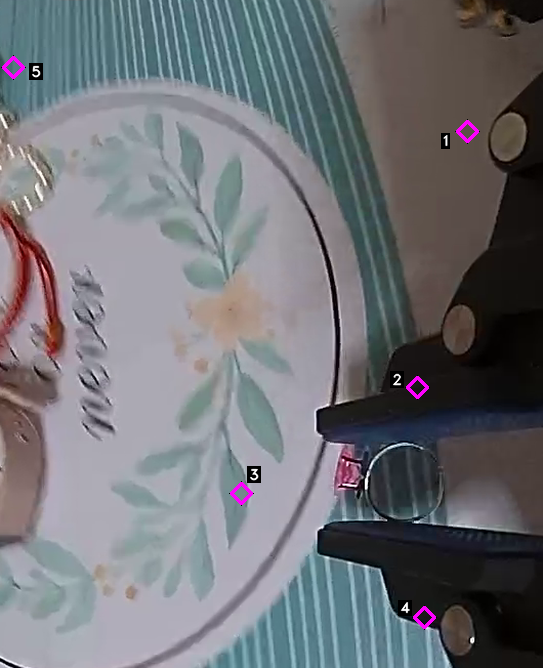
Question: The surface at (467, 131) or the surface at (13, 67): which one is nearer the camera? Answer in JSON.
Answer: {"value": "surface at (467, 131)"}

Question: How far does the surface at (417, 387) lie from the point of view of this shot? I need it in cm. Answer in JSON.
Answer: {"value_cm": 9.3}

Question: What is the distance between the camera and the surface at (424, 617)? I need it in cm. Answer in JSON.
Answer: {"value_cm": 8.6}

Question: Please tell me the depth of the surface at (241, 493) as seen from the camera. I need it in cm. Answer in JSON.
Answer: {"value_cm": 15.1}

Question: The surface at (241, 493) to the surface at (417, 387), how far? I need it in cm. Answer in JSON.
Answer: {"value_cm": 7.2}

